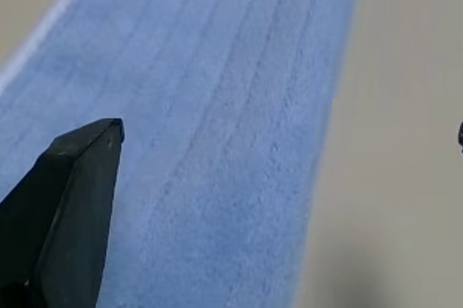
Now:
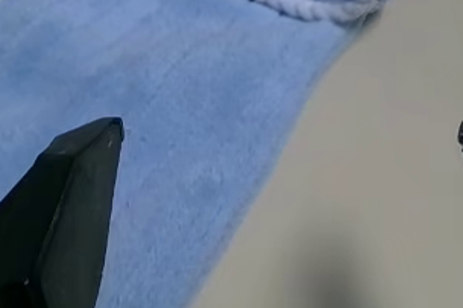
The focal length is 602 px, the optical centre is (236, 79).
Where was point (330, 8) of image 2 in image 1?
moved
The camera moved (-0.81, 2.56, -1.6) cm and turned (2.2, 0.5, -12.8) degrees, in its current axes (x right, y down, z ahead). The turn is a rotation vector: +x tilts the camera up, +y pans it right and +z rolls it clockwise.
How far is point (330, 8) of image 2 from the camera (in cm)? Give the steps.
Match in image 1: it moved, so can't triangulate
Depth by eye: about 22.6 cm
